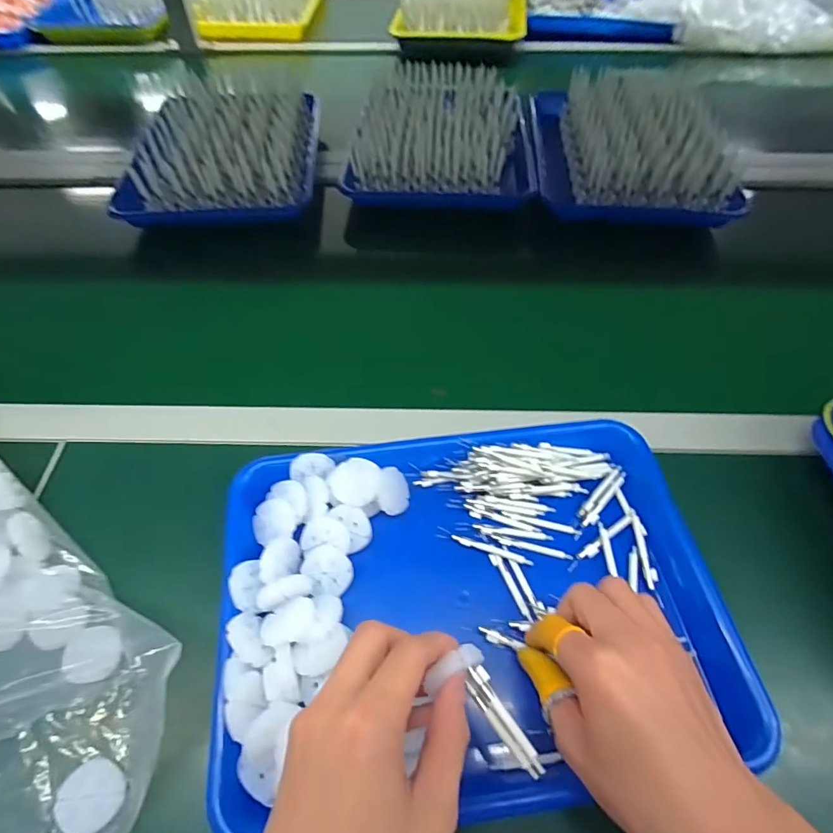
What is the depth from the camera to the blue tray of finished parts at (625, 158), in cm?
62.1
